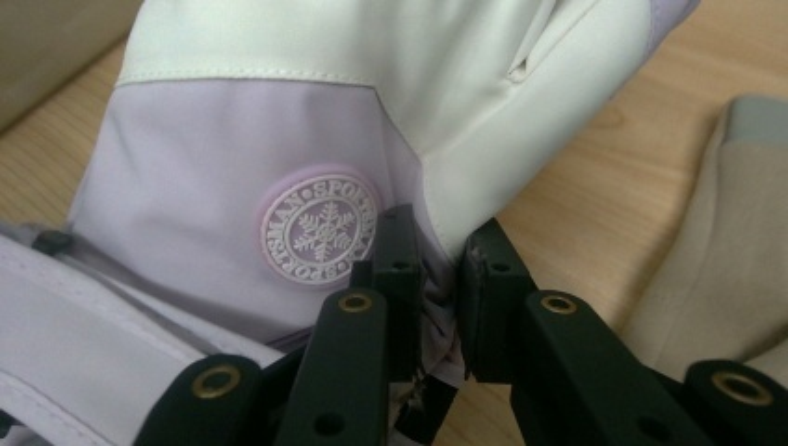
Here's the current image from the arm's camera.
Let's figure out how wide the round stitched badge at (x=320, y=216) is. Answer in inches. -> 0.9 in
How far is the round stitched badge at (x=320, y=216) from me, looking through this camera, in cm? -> 8.6 cm
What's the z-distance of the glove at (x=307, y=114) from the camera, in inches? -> 3.1 in
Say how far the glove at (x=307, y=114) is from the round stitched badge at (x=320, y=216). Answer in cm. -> 2.1 cm
